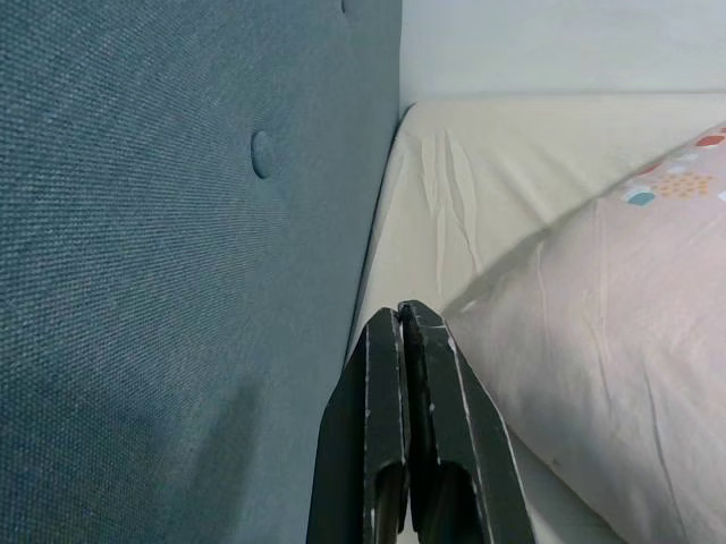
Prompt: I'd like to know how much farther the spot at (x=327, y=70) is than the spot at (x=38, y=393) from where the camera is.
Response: The spot at (x=327, y=70) is farther by 248 millimeters.

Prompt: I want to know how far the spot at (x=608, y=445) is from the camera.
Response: 329 millimeters or so.

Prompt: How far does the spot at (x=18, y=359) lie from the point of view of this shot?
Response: Somewhere near 102 millimeters.

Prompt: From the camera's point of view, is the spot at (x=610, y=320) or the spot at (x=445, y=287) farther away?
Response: The spot at (x=445, y=287), I'd say.

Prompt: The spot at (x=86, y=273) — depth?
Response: Roughly 121 millimeters.

